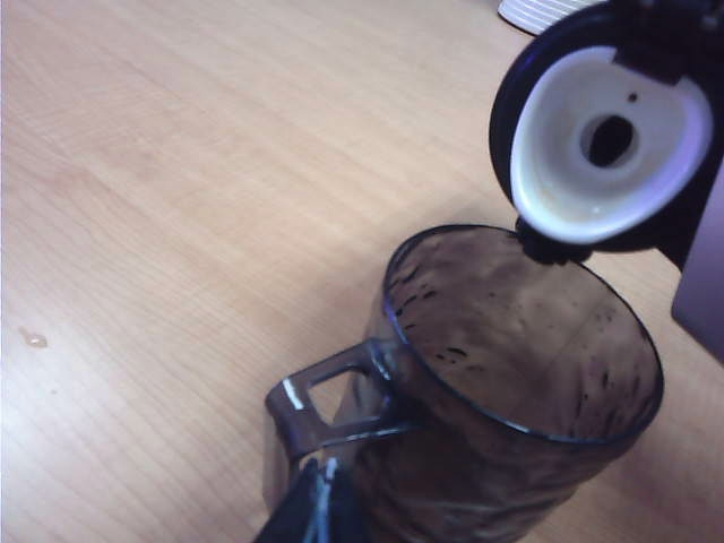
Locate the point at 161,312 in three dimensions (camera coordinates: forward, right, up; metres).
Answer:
(0.225, -0.091, -0.017)

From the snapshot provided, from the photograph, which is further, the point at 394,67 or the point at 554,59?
the point at 394,67

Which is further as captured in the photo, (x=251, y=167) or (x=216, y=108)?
(x=216, y=108)

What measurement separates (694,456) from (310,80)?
1.267 ft

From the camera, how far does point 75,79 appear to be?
34.9 cm

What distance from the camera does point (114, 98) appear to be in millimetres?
344

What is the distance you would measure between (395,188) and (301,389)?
254 mm

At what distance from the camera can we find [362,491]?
0.15m

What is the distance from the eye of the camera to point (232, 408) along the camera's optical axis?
0.656 feet

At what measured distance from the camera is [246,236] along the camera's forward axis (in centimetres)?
27.6

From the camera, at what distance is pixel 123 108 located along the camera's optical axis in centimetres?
33.9

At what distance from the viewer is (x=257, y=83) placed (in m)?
0.42

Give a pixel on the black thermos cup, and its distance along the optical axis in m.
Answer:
(605, 140), 0.127 m

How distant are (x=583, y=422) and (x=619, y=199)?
0.07 metres

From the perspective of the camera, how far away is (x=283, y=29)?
0.52 metres

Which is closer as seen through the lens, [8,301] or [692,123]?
[692,123]

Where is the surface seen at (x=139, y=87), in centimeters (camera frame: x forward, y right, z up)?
(36.2, -16.2, 13.1)

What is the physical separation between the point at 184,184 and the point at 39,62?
0.540ft
